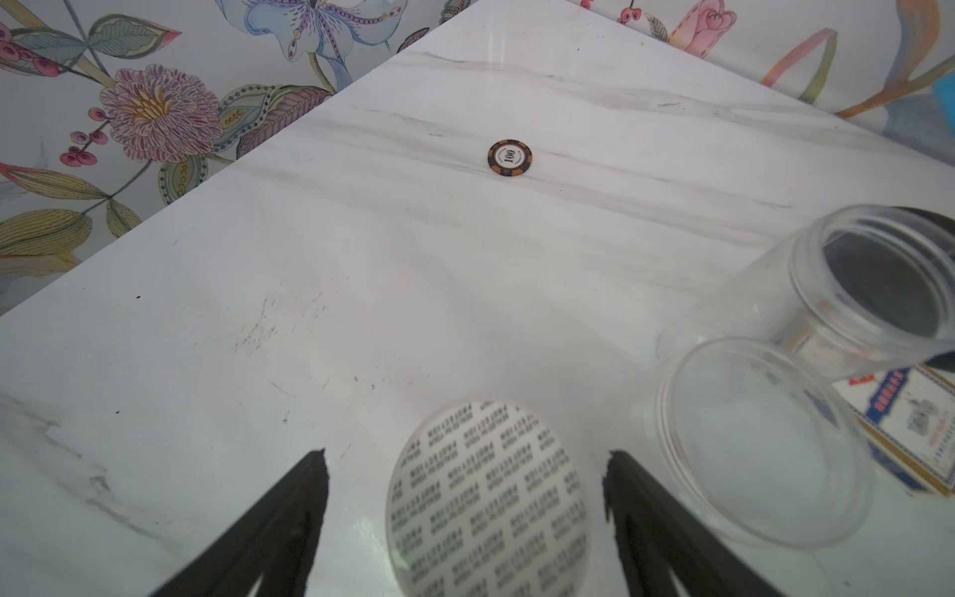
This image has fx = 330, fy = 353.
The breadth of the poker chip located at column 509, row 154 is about 3.9 cm.
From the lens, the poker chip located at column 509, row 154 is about 30.2 cm away.
